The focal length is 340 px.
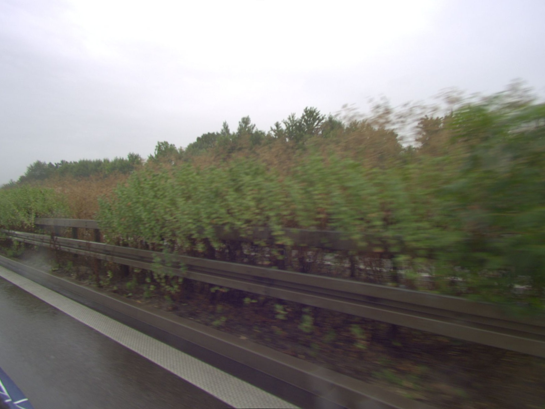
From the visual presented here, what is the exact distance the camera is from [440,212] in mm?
2769

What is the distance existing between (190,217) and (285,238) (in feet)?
5.33

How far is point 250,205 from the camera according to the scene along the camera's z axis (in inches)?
146

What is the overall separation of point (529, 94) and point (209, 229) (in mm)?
3221

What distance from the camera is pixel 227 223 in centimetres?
406

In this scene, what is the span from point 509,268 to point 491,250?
0.16m

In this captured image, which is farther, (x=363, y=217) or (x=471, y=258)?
(x=363, y=217)

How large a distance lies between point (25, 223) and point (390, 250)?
11.1 meters

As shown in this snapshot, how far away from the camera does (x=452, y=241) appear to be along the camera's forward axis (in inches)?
99.4

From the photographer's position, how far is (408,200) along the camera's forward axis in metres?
2.77

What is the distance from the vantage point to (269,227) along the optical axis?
3744 millimetres

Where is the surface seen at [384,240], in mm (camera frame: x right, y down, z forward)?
(935, 292, 2865)

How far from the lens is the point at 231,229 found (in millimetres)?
4106

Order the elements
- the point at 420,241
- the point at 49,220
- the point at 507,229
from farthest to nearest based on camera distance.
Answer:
the point at 49,220, the point at 420,241, the point at 507,229

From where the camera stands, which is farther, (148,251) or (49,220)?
(148,251)

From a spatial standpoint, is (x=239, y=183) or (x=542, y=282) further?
(x=239, y=183)

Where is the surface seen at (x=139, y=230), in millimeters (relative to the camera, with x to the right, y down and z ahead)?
(-2051, 394, 5189)

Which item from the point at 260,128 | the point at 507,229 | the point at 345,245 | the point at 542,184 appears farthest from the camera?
the point at 260,128

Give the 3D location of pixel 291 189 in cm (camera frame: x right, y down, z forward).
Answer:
(20, -16, 367)

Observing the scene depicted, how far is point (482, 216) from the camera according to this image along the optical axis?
97.2 inches

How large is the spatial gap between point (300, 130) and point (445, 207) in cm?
197

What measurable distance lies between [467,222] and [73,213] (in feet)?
30.3

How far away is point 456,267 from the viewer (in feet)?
8.21
